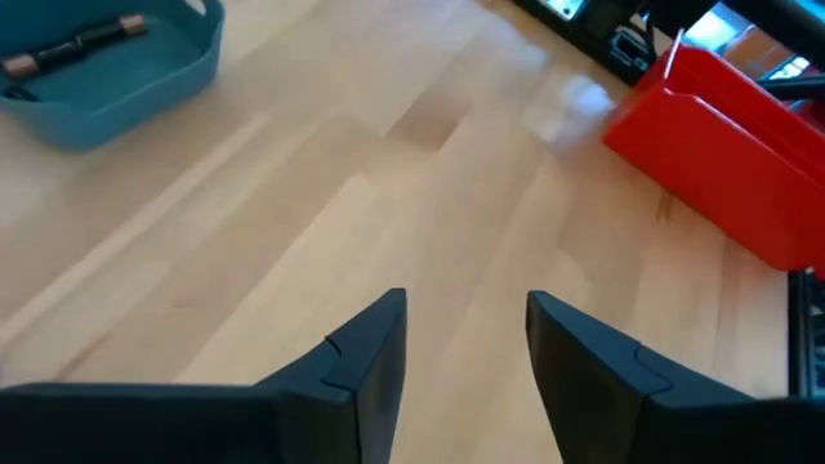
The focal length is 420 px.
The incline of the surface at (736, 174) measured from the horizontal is 86 degrees.
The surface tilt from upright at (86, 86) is 87 degrees.
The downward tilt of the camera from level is 58 degrees.
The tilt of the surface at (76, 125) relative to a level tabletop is 82 degrees.
